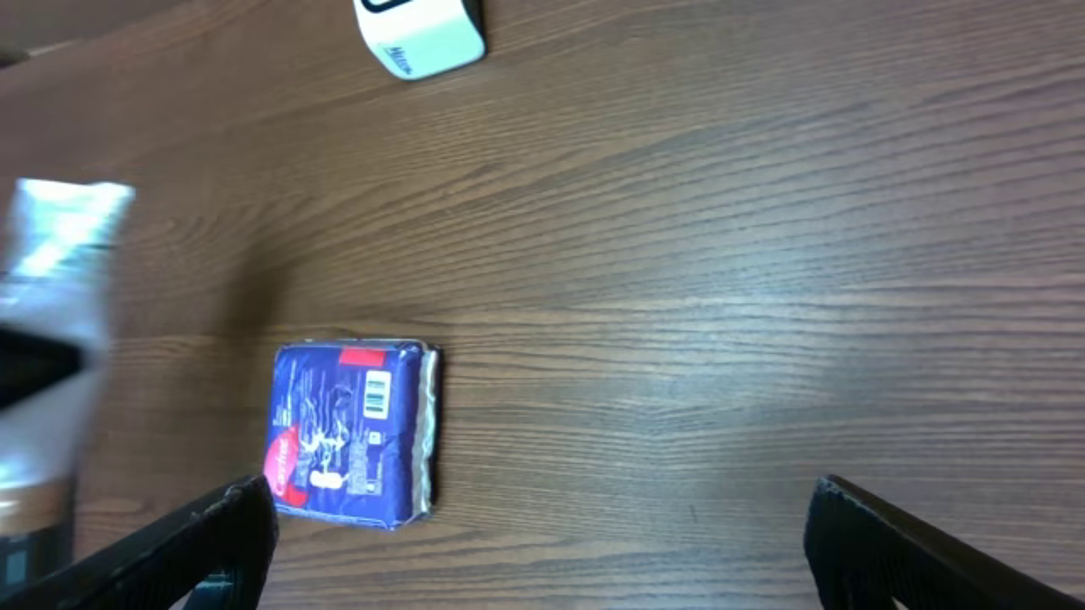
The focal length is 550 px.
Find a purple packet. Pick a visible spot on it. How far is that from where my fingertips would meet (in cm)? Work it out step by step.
Where the fingertips would meet: pixel (536, 504), depth ≈ 9.5 cm
Purple packet: pixel (351, 417), depth ≈ 39.7 cm
Forward = object depth − fingertip depth = 39.7 − 9.5 = 30.2 cm
Right of the fingertips ≈ -13.4 cm
Down from the fingertips ≈ 4.8 cm
Total distance = √(forward² + right² + down²) = √(30.2² + (-13.4)² + 4.8²) = 33.4 cm
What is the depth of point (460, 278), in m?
0.45
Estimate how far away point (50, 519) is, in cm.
55.3
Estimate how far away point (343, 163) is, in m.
0.50
